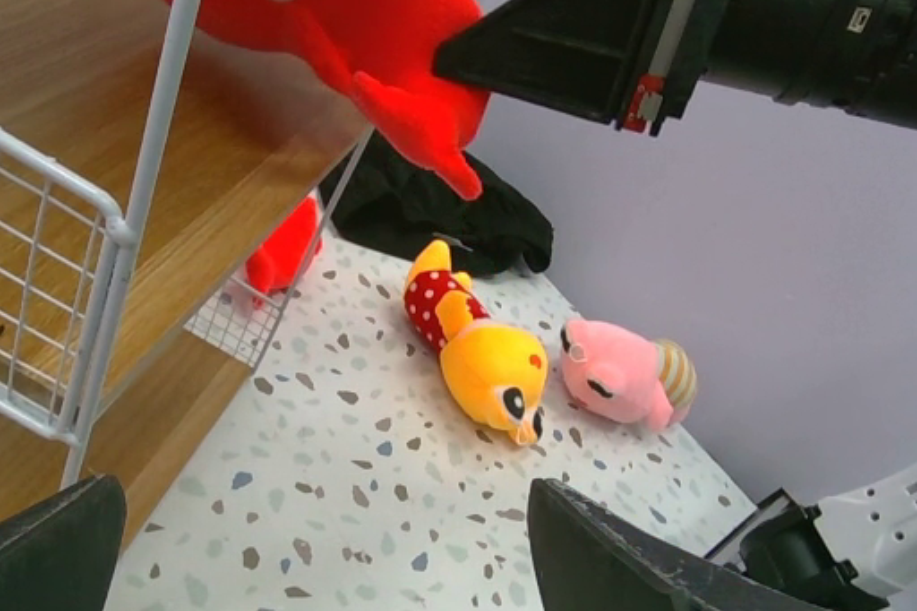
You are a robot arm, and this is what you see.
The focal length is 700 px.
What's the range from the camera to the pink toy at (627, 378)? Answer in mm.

Approx. 691 millimetres

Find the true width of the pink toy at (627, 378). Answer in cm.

Approx. 8.8 centimetres

